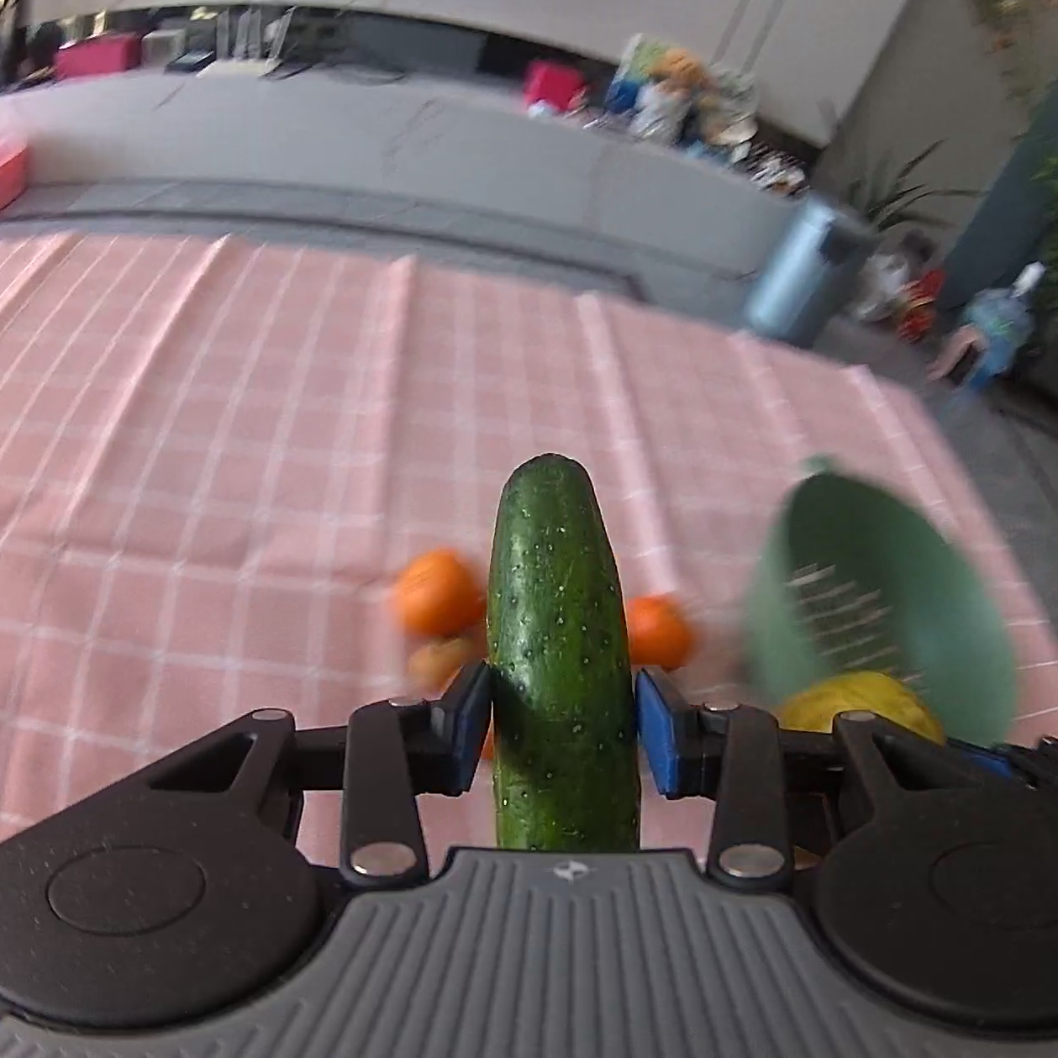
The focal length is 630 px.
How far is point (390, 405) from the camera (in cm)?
38.6
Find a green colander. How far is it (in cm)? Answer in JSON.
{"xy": [859, 586], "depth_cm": 41.1}
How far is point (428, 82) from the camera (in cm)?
134.6
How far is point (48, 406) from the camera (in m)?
0.29
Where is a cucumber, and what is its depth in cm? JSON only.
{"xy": [565, 749], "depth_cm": 13.2}
